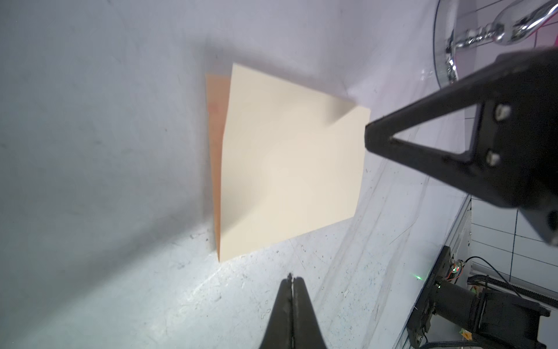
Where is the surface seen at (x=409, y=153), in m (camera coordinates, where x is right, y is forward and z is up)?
(0.077, 0.121, 0.012)

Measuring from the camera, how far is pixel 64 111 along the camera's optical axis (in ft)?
0.25

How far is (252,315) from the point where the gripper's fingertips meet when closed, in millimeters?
69

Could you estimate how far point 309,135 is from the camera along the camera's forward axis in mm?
148

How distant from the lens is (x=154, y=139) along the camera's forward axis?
0.09 m

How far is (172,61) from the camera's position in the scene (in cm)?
9.4

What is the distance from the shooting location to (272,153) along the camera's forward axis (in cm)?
13.1

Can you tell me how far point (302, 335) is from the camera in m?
0.06

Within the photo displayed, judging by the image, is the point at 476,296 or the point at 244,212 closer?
the point at 244,212

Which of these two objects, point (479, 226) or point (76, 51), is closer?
point (76, 51)

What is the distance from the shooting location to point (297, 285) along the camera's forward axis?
3.35 inches

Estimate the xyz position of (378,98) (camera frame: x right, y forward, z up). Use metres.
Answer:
(0.099, 0.205, 0.075)

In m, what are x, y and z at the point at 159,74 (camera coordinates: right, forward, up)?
(-0.058, 0.091, 0.044)

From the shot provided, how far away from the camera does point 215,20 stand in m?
0.10

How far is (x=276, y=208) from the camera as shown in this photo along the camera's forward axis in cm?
14.1

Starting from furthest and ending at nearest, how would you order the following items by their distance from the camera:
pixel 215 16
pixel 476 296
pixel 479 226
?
pixel 479 226 → pixel 476 296 → pixel 215 16

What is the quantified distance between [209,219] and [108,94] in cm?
7.2

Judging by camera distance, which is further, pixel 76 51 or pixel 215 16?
pixel 215 16

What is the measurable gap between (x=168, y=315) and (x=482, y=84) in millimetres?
192

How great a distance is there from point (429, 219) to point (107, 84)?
0.44 m

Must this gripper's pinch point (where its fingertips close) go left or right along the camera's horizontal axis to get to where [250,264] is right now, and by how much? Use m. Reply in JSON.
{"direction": "left", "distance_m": 0.023}

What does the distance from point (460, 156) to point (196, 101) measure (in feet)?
0.51

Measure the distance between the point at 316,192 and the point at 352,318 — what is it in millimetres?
167

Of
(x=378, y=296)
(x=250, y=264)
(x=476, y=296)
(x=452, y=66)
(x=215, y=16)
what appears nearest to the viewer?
(x=215, y=16)

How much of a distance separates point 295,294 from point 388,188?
208 millimetres

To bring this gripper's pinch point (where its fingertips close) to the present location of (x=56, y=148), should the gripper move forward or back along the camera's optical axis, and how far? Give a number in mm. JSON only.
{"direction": "back", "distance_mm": 20}

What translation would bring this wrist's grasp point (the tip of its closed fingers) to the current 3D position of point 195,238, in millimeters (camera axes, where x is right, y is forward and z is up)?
(-51, 16, 16)
